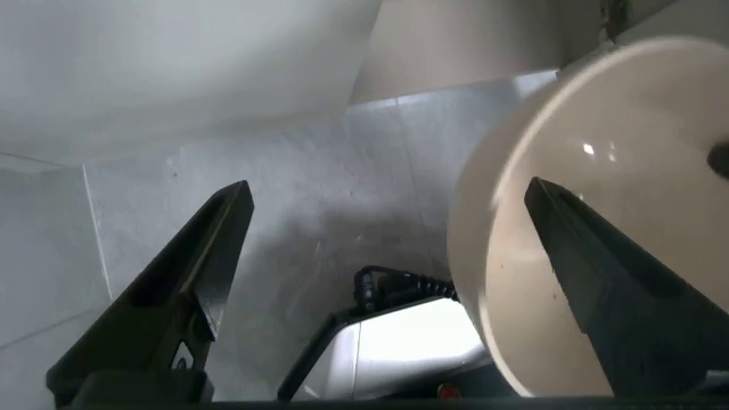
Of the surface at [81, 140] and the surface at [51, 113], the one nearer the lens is the surface at [51, 113].
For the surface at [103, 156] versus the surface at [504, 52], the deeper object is the surface at [504, 52].
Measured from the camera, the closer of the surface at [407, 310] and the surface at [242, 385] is the surface at [407, 310].
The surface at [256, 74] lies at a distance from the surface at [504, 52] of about 439 mm.
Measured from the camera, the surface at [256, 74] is 340 mm away.
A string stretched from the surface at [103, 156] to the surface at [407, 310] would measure 440 mm.
